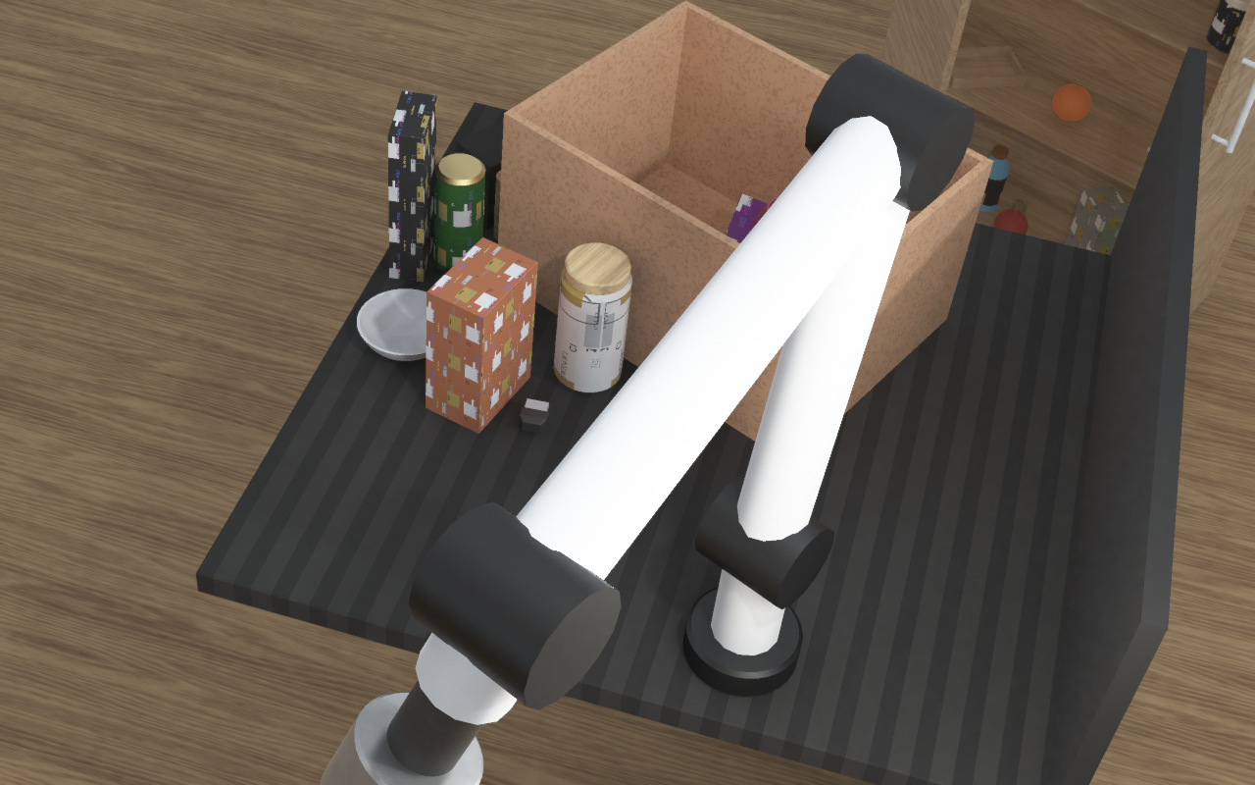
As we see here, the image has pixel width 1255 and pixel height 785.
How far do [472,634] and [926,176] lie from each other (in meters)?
0.476

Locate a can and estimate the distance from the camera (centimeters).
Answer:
(457, 207), 184.2 centimeters

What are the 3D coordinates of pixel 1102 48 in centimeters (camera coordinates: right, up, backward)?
(86.2, 62.3, -317.5)

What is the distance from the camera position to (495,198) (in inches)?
76.03

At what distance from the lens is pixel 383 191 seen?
3.302m

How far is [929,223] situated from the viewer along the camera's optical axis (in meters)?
1.724

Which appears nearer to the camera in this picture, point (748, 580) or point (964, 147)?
point (964, 147)

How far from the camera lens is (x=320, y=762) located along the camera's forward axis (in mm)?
2423

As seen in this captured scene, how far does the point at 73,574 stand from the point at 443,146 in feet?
3.919

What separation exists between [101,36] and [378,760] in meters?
2.862

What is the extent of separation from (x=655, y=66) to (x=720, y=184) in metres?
0.175

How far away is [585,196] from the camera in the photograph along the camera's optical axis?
1752mm

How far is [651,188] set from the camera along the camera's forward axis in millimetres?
2049

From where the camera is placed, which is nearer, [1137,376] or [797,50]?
[1137,376]

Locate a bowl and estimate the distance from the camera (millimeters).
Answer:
[395,324], 1849 millimeters

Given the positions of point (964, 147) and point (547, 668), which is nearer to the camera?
point (547, 668)

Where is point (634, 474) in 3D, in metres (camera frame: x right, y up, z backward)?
(0.004, -0.047, -1.004)

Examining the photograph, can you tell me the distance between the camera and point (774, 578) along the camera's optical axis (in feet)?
4.717

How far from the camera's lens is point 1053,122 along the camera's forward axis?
10.351ft
